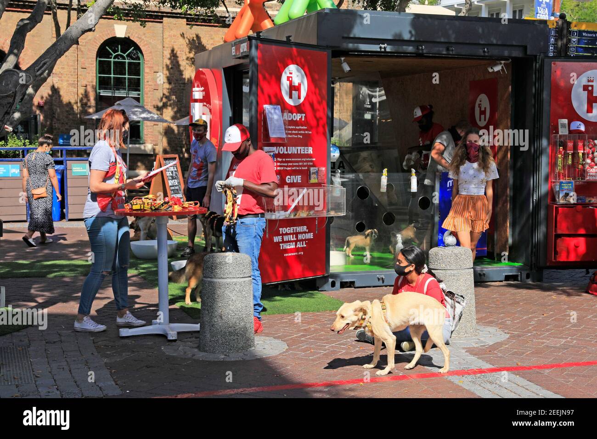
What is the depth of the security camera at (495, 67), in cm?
1043.0
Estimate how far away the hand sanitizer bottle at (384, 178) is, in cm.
1013.3
